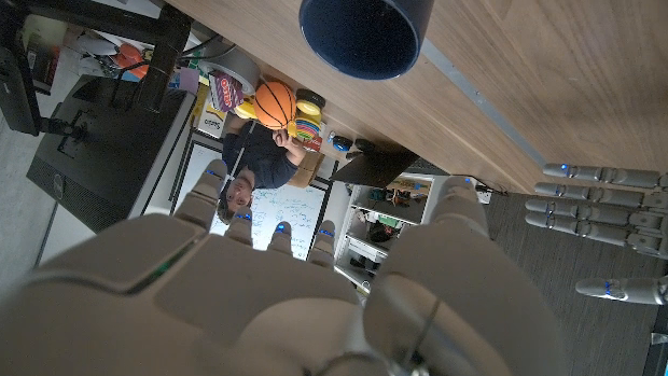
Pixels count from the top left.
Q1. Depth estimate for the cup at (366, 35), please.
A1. Approximately 209 millimetres.

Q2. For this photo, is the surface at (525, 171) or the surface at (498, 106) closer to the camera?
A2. The surface at (498, 106) is closest.

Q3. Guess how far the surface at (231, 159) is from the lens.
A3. About 1529 millimetres from the camera.

